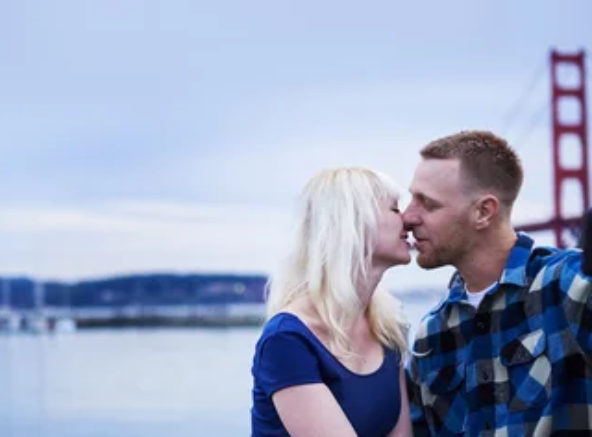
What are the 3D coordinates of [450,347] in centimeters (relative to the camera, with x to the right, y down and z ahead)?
(28, 23, 218)

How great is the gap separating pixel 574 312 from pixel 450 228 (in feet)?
0.97

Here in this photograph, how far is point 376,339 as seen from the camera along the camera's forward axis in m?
2.17

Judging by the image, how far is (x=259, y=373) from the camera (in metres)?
2.04

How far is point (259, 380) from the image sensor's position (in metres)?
2.04

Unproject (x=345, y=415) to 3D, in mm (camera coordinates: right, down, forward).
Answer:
(81, 327, 1999)

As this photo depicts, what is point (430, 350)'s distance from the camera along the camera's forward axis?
7.21 ft

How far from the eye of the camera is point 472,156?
2.20 m

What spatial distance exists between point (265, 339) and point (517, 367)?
0.44m

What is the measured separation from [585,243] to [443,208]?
0.46 meters

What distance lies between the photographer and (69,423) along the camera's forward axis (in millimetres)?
18446

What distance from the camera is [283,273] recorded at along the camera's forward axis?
2.14 m

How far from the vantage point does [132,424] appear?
1769 cm

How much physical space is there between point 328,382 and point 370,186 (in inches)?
13.6

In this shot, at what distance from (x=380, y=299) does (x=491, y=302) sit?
0.67 feet

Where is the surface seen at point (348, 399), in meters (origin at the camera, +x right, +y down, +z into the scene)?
(0.09, 0.31, 2.04)

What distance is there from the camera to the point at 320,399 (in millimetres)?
1954

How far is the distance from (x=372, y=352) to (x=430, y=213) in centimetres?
27
